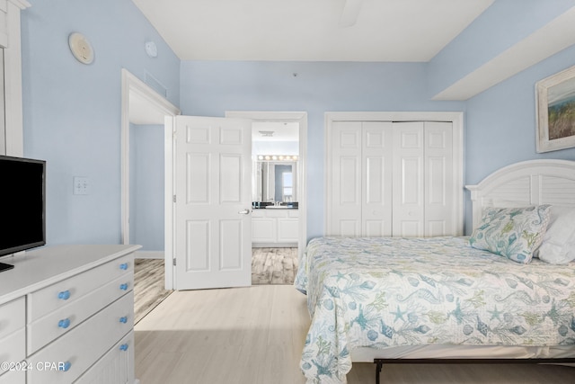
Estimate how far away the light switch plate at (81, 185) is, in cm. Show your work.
Endpoints: (81, 176), (81, 195)
Actual span ≈ 11.9 cm
Span in the image = 195 - 176 = 19 px
Focal length ≈ 280 px
Depth = focal length * actual span / span in the image = 280 * 11.9 / 19 = 175.4 cm
